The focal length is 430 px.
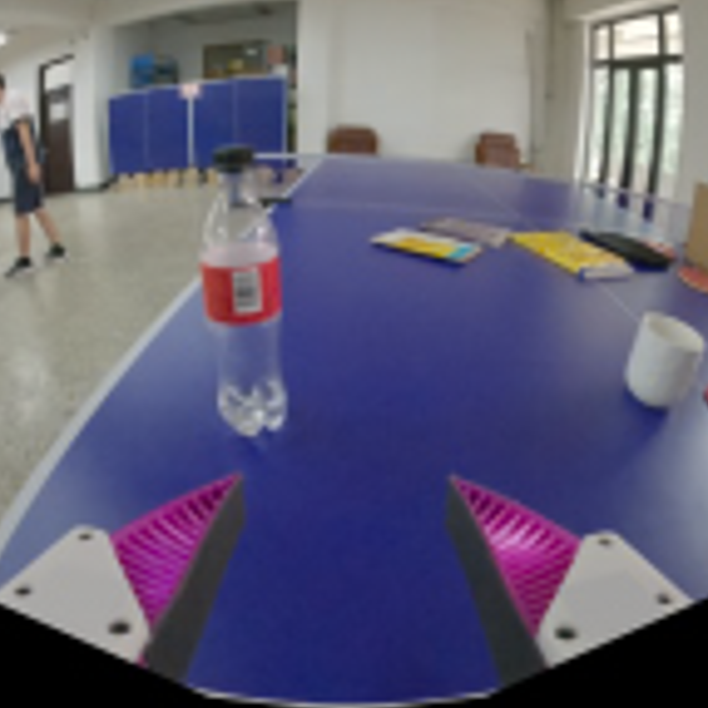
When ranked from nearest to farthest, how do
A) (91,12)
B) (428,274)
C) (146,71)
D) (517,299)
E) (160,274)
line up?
(517,299) < (428,274) < (160,274) < (91,12) < (146,71)

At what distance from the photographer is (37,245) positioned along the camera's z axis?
3490mm

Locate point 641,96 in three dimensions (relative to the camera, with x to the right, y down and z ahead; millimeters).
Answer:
(3502, -2994, 3600)

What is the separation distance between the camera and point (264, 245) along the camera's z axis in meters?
0.301

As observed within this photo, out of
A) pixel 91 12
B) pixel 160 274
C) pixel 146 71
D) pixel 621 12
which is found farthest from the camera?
pixel 146 71

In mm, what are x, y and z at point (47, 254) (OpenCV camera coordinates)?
(-2838, -856, 3177)

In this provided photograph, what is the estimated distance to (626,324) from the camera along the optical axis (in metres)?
0.611

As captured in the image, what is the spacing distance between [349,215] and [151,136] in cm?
622.9

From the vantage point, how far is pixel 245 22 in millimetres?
6475

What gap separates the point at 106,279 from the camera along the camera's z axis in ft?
8.693

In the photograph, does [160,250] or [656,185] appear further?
[656,185]

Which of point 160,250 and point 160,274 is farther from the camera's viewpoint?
point 160,250

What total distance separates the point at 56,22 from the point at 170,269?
5302 millimetres

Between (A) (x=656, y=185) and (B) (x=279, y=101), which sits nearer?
(A) (x=656, y=185)

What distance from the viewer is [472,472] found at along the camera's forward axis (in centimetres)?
35.0

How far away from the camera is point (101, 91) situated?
5.425 m

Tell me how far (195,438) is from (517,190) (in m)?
1.750

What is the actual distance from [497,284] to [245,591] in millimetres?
650

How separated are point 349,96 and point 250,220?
642.9 centimetres

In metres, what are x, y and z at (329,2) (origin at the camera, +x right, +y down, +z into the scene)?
(-0.326, -4.833, 4.510)

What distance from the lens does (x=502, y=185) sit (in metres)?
1.795

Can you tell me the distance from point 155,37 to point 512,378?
32.301 ft

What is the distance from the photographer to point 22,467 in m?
1.153
